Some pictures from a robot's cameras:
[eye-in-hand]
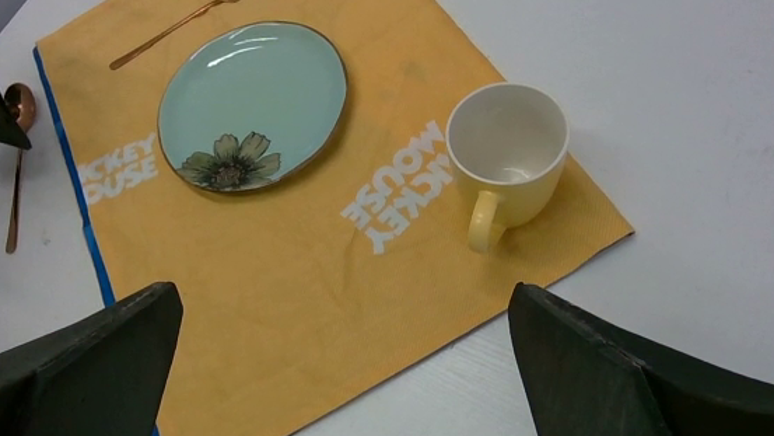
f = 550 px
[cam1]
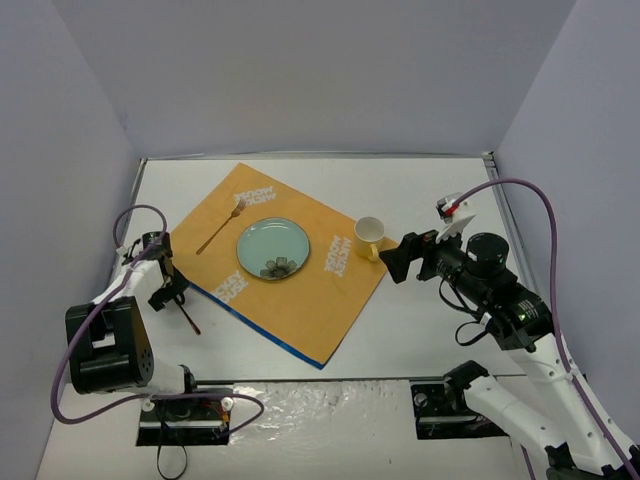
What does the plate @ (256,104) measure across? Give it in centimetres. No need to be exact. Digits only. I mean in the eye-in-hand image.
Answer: 19
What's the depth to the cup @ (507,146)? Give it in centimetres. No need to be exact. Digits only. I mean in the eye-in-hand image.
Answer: 43
